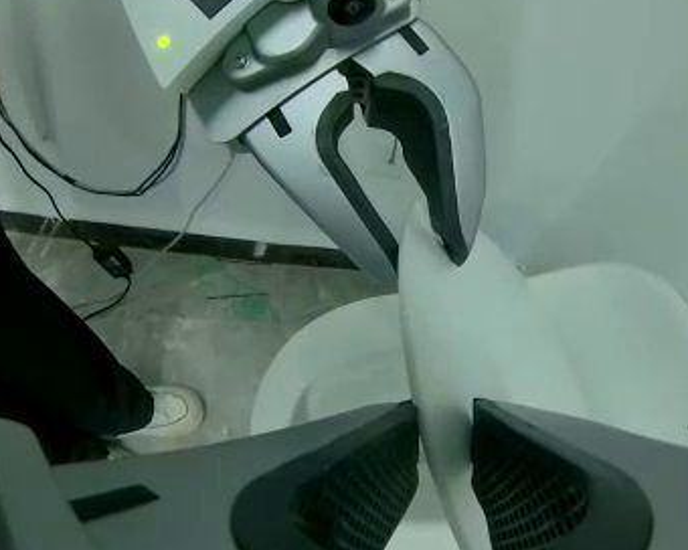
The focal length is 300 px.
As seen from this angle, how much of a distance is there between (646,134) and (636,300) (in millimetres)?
546

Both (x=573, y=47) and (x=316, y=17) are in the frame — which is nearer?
(x=316, y=17)

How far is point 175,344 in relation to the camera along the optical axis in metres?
0.748

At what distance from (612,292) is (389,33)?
46.1 centimetres

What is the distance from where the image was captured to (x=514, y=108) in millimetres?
509

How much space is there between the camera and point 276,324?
0.815m

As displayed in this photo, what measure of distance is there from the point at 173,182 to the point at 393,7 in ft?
2.469

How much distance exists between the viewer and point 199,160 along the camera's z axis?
659mm

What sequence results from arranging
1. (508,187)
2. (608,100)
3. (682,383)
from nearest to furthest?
(682,383) → (608,100) → (508,187)

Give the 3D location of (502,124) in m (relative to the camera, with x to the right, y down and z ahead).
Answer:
(0.323, -0.329, 0.544)

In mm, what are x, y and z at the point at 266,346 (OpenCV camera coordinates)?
(-195, 175, 779)

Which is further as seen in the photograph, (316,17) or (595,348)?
(595,348)

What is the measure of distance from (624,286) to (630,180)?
0.458 meters

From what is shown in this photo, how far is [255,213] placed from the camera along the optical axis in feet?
2.563

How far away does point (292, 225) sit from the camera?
32.23 inches

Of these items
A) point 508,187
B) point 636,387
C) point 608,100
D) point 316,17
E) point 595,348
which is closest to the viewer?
point 316,17

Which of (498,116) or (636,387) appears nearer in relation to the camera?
(636,387)

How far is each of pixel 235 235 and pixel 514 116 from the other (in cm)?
75.0

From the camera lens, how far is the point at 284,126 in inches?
4.76

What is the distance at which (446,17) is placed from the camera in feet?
1.284

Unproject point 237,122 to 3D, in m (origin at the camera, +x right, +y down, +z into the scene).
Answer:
(-0.045, -0.059, 0.119)

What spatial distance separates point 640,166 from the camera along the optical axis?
0.494m

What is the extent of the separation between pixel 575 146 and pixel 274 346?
906 mm
